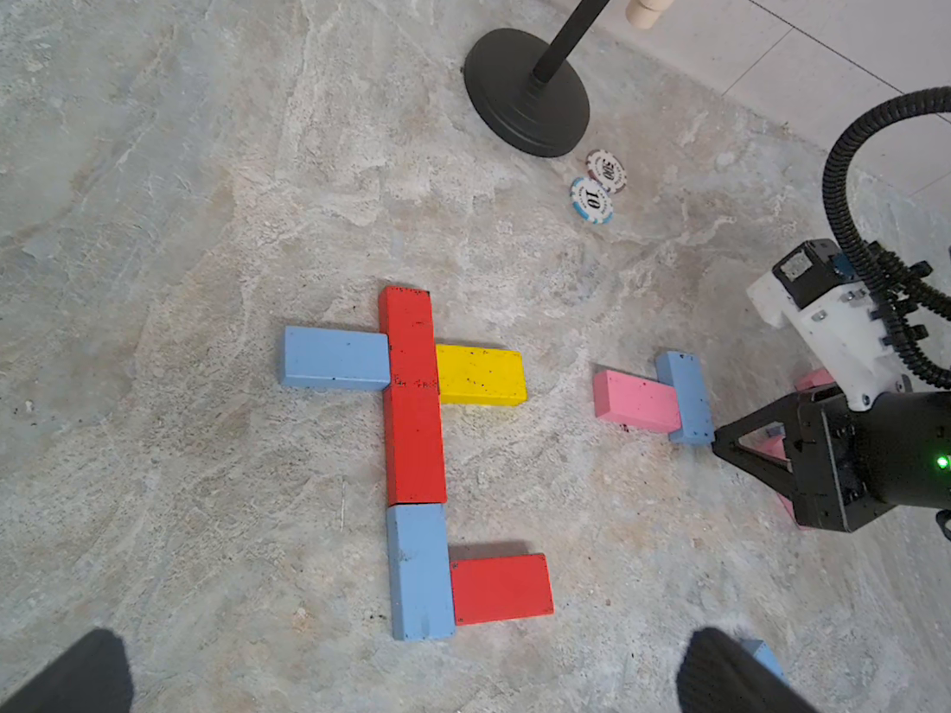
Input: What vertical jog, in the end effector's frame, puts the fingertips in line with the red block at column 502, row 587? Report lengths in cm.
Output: Down: 17.0 cm
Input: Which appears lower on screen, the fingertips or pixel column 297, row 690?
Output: Pixel column 297, row 690
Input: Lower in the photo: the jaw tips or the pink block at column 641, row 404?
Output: The jaw tips
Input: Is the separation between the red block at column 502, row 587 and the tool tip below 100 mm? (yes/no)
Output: No
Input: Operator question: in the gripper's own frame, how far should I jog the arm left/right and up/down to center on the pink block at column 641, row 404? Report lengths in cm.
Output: Right: 15.7 cm and down: 13.7 cm
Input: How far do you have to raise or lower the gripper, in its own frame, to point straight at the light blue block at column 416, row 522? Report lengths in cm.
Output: Down: 13.7 cm
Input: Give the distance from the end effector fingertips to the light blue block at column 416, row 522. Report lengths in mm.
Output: 212 mm
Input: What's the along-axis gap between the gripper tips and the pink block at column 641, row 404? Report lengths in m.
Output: 0.260 m
